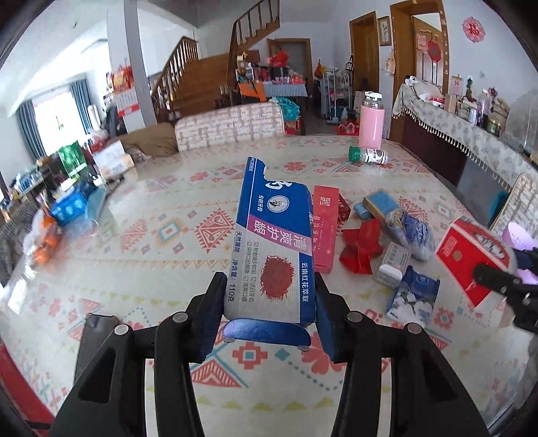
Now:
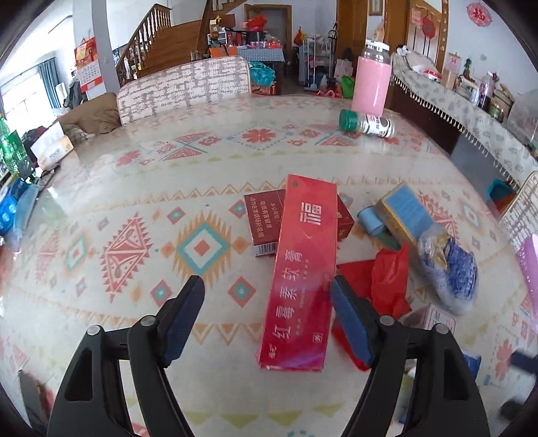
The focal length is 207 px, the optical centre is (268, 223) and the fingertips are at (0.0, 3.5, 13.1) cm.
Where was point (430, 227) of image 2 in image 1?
[395, 209]
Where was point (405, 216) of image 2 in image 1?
[381, 205]
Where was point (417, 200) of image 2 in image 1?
[389, 198]
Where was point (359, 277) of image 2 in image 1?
[352, 237]
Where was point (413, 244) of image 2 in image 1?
[383, 217]
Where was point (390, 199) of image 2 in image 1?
[371, 197]
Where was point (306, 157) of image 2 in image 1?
[325, 179]
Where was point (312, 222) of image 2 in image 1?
[325, 205]
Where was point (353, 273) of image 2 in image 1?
[349, 234]
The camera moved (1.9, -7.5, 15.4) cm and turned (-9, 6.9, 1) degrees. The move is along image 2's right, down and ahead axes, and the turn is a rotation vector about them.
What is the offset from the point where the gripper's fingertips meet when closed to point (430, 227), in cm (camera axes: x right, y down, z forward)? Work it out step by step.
Match in image 1: (395, 209)
Lens distortion: too large to triangulate
Estimated depth ~ 14.3 cm
Right of the camera ~ 14.5 cm
Down from the camera ~ 0.3 cm
Offset = (right, down, depth) - fingertips = (14.5, 0.3, 14.3) - (0.0, 3.5, 13.1) = (14.5, -3.2, 1.2) cm
Between the fingers? no
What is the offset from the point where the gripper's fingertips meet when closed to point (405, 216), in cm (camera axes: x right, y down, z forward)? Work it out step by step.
Match in image 1: (381, 205)
Lens distortion: large, but it has little effect on this depth
With the camera's turn undone = (381, 205) rotated by (9, -6.9, -1) degrees = (352, 172)
Disparity in x = 352 - 405 = -53 px
Pixels from centre = 352 - 268 = 84 px
Depth = (focal length * move right - pixels from centre * move ahead) / disparity = (207 * 1.9 - 84 * 15.4) / (-53) = (393.3 - 1293.6) / (-53) = -900.3 / (-53) = 17.0 cm
Right of the camera ~ 13.4 cm
Down from the camera ~ -0.7 cm
Offset = (right, down, depth) - fingertips = (13.4, -0.7, 17.0) - (0.0, 3.5, 13.1) = (13.4, -4.2, 3.9) cm
Between the fingers? no
